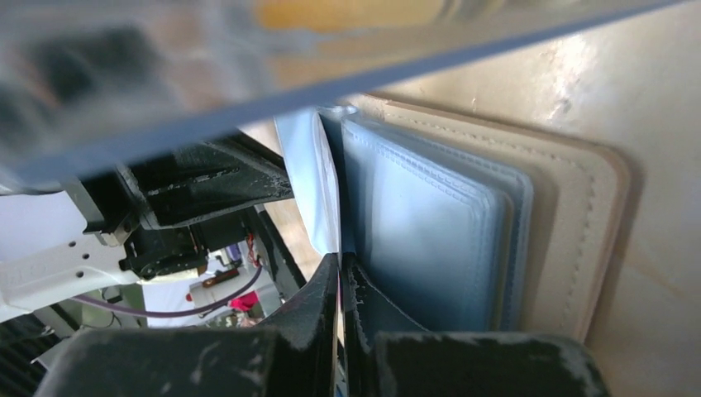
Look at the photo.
| distance camera to pixel 487,120 | 7.8 centimeters |
| distance camera to pixel 460,79 | 7.8 centimeters |
| pixel 609,356 observed depth | 6.5 centimeters |
| pixel 212,153 rearward offset from pixel 509,193 | 11.2 centimeters |
| pixel 383,135 → pixel 509,193 length | 4.4 centimeters |
| estimated depth of pixel 383,135 | 10.6 centimeters |
| pixel 340,101 range from camera | 12.6 centimeters |
